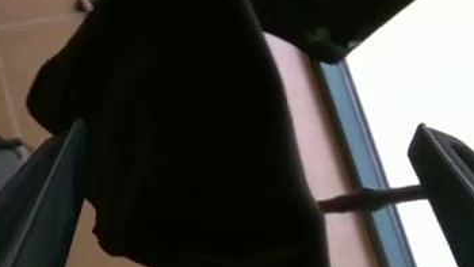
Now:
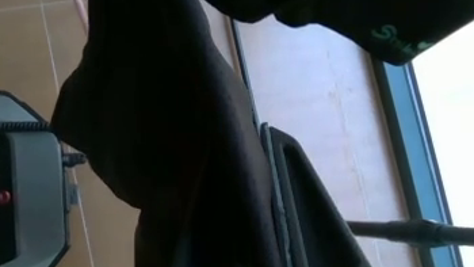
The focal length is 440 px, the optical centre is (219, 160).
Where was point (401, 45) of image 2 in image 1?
[333, 45]
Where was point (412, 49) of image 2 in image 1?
[343, 48]
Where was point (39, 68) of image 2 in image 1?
out of view
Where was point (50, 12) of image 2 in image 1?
out of view
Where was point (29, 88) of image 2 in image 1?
out of view
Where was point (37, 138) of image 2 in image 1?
out of view
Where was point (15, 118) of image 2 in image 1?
out of view
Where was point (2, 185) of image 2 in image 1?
out of view
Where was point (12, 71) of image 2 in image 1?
out of view
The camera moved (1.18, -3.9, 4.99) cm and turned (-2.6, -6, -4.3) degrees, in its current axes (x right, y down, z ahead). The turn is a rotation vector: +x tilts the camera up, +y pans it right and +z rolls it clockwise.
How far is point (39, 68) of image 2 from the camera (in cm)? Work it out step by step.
Match in image 1: out of view, so can't triangulate
Estimated depth ≈ 123.8 cm
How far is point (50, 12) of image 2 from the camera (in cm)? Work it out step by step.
Match in image 1: out of view, so can't triangulate
Estimated depth ≈ 125.8 cm
